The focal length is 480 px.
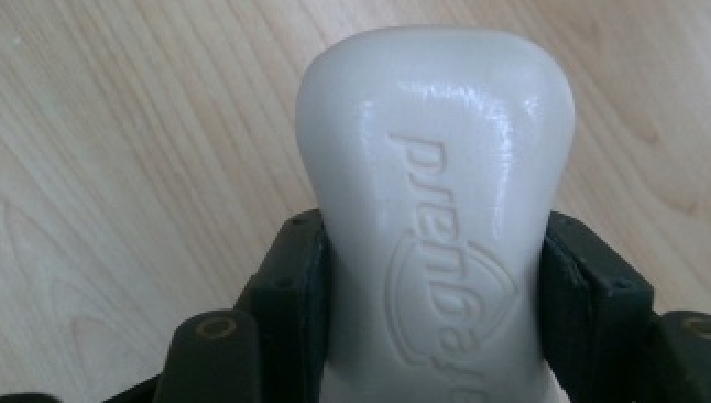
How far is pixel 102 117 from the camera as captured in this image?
180mm

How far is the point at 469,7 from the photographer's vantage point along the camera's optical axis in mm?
187

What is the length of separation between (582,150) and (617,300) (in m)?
0.134

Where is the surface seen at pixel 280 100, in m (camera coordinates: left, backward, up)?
(0.027, -0.182, 0.038)

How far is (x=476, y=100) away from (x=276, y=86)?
0.119 m

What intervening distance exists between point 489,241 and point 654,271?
145mm

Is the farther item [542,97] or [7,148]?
[7,148]

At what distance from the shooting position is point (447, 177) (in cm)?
7.9

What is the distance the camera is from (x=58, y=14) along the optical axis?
181 mm

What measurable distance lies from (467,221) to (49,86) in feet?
0.552

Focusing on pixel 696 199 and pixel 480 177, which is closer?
pixel 480 177

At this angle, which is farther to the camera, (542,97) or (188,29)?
(188,29)

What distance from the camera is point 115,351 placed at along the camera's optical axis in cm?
17.6

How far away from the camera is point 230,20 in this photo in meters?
0.183

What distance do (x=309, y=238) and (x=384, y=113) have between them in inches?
1.03

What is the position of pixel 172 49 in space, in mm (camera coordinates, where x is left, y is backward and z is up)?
(66, -182, 55)

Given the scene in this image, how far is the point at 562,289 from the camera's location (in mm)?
78

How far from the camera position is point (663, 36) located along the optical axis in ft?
0.620

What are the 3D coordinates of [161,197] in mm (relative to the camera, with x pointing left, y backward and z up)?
(70, -179, 1)

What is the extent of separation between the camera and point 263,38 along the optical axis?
183 millimetres

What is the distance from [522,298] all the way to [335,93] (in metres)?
0.048
